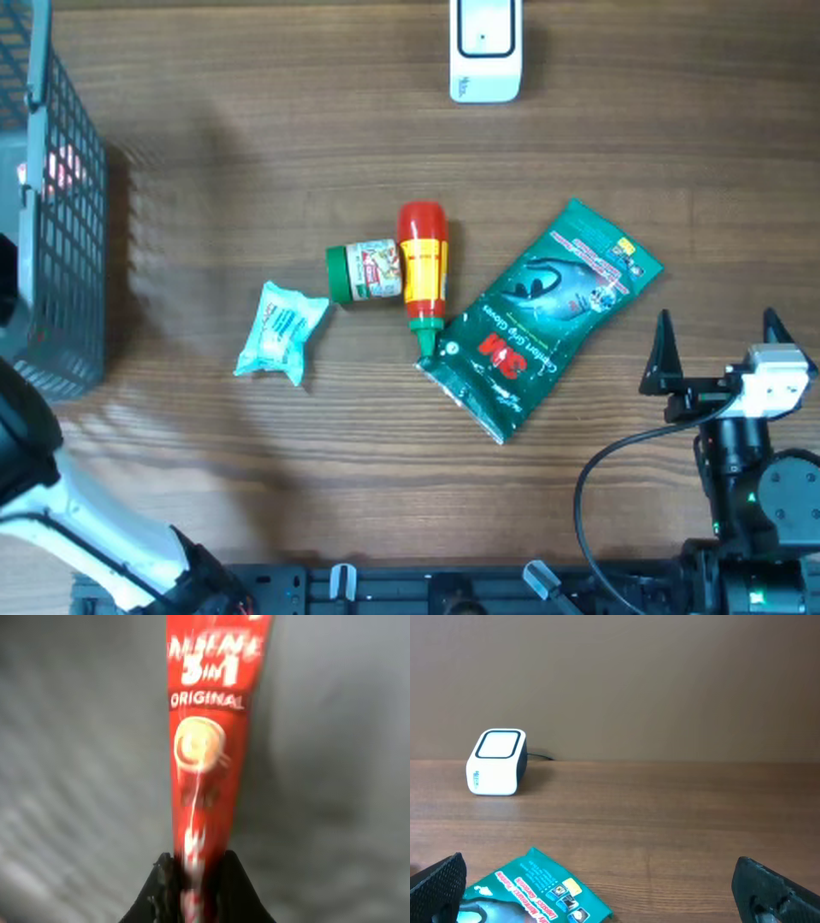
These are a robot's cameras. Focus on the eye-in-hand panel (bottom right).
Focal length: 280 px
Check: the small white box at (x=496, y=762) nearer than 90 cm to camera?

Yes

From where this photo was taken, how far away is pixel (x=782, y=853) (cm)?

Approximately 38.4 cm.

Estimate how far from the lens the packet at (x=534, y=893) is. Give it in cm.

It's about 27.4 cm away.

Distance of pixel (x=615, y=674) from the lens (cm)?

About 56.4 cm.

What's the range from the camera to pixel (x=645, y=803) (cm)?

About 48.4 cm.

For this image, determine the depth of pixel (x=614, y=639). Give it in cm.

53.6 cm, roughly.

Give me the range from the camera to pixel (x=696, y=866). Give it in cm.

35.3 cm or so.

